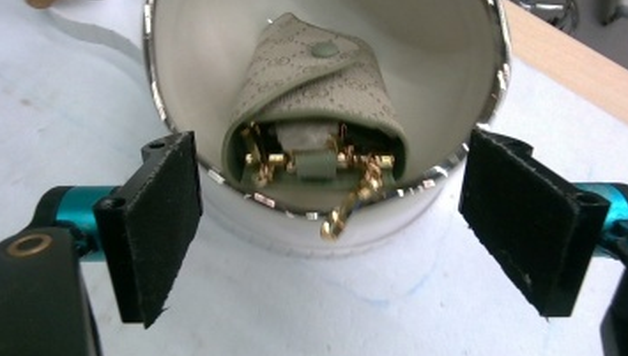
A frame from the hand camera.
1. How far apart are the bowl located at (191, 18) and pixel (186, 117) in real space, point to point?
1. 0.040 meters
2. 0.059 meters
1
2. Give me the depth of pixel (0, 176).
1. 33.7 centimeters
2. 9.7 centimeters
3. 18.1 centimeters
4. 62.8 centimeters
3
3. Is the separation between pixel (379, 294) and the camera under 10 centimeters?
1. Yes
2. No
2
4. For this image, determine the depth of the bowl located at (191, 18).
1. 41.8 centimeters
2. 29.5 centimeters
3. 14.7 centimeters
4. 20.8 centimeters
3
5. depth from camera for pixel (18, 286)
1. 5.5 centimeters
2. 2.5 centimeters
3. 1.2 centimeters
1
